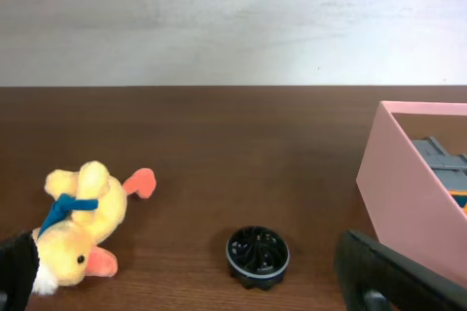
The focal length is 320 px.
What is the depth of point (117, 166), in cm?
41.6
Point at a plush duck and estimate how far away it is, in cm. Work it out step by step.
Position in the image: (88, 209)
Edges: (76, 282), (104, 166)
Size in the image = √((104 - 76)² + (282 - 166)²) = 119 px
True size ≈ 9.6 cm
Depth = focal length · true size / size in the image = 320 · 9.6 / 119 = 25.8 cm
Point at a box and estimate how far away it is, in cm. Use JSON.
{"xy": [423, 224], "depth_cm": 22.1}
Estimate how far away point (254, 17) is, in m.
0.548
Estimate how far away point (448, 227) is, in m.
0.195
